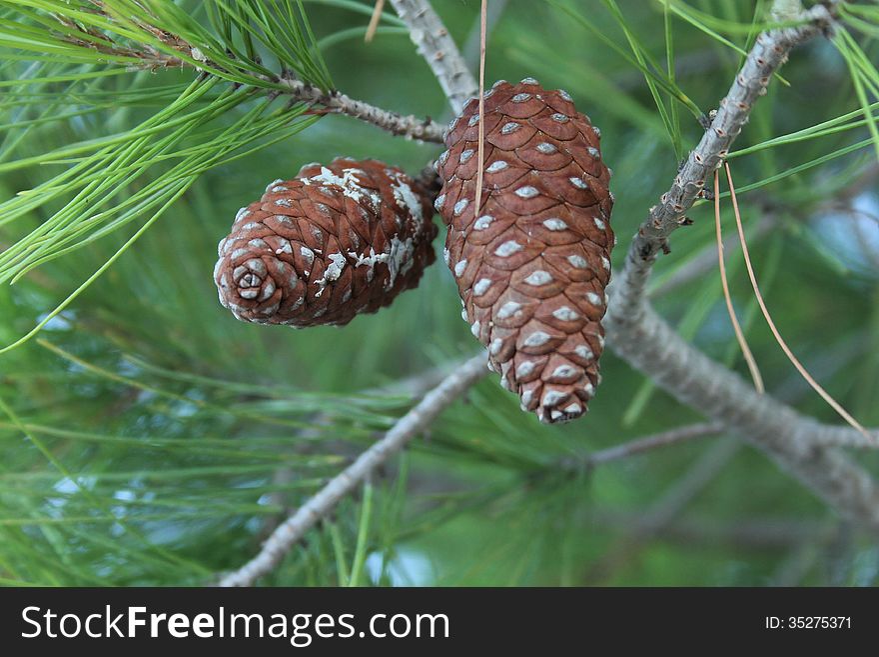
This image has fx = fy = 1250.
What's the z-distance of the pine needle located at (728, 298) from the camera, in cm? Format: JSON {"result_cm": 30.6}
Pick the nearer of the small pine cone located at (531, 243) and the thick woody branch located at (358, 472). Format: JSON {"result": "small pine cone"}
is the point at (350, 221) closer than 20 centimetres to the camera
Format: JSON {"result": false}
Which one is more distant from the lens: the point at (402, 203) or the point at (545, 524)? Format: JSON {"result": "point at (545, 524)"}
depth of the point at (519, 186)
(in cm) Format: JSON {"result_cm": 29.8}
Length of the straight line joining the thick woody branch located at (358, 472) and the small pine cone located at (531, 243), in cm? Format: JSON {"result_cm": 12.5}
